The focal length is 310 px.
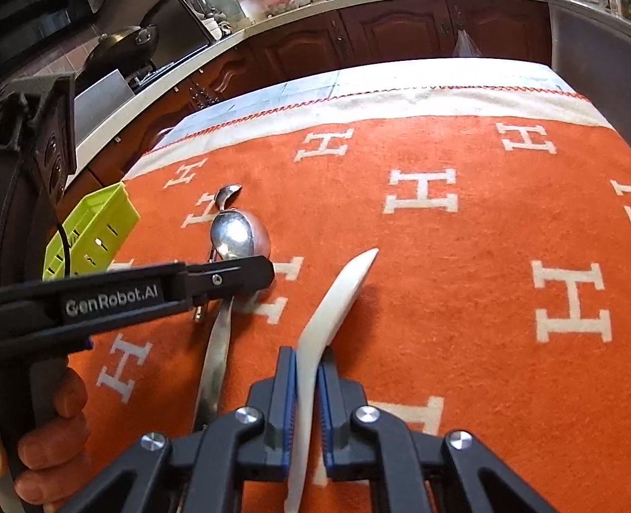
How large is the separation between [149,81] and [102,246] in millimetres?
617

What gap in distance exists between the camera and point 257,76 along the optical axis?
98.5 centimetres

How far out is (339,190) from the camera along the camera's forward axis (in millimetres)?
210

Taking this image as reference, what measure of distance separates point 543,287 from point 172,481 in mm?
167

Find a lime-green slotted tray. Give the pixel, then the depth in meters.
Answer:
(94, 226), 0.243 meters

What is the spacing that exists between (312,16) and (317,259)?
41.22 inches

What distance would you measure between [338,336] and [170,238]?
0.600ft

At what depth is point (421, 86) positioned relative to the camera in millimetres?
297

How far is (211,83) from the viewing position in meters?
0.76

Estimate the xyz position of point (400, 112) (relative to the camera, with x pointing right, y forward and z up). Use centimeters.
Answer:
(8.1, 26.0, 13.8)

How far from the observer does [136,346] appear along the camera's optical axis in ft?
0.59

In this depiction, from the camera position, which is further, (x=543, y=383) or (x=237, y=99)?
(x=237, y=99)

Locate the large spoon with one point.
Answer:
[236, 236]

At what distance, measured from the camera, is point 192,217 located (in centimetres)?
25.5

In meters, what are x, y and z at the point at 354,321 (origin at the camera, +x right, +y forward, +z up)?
(0.019, 0.143, -0.031)

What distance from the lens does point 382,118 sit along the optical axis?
262mm

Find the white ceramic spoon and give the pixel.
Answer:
(343,291)

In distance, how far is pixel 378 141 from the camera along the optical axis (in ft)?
0.77

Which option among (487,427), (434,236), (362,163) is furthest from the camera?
(362,163)

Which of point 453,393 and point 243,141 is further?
point 243,141
